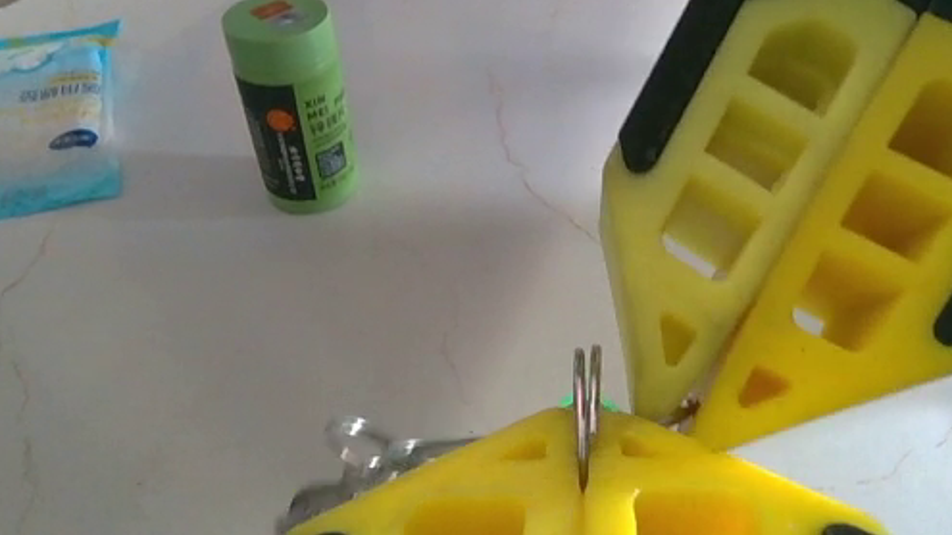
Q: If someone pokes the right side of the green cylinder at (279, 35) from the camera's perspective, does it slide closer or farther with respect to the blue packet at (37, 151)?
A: Closer
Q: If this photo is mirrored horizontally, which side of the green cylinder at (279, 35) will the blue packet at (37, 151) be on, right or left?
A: Right
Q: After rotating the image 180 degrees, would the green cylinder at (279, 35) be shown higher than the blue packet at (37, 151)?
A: No
